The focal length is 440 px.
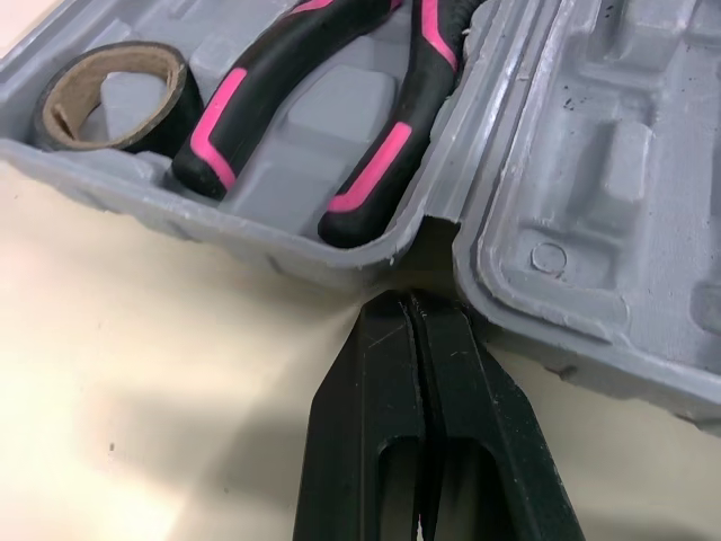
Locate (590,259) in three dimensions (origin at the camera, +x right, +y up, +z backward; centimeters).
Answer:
(5.1, 0.3, -9.8)

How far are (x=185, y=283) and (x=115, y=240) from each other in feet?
0.08

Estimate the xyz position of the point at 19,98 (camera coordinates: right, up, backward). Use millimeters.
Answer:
(-94, 48, -121)

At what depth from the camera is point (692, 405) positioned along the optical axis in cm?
7.5

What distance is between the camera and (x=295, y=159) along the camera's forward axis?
11.6 centimetres

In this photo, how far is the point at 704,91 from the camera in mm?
118

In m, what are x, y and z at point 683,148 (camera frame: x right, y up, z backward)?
(0.082, 0.031, -0.111)

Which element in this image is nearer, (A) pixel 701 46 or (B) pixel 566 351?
(B) pixel 566 351

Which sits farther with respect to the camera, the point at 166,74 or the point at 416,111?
the point at 166,74

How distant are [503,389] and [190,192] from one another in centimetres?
8.3

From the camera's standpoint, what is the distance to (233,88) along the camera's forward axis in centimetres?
10.9

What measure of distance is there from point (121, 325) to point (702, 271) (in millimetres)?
137

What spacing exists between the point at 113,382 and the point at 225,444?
0.03 m

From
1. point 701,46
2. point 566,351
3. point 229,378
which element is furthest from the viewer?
point 701,46

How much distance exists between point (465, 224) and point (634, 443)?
5.6cm

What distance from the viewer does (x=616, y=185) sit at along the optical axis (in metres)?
0.10

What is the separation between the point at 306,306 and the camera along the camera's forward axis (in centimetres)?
10.6

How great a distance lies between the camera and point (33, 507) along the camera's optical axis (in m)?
0.09

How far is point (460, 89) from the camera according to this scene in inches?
4.24

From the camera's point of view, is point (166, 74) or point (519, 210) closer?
point (519, 210)

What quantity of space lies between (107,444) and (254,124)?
0.272 ft

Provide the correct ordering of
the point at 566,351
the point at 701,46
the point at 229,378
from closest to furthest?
the point at 566,351, the point at 229,378, the point at 701,46

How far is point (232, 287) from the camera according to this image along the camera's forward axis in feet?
0.36
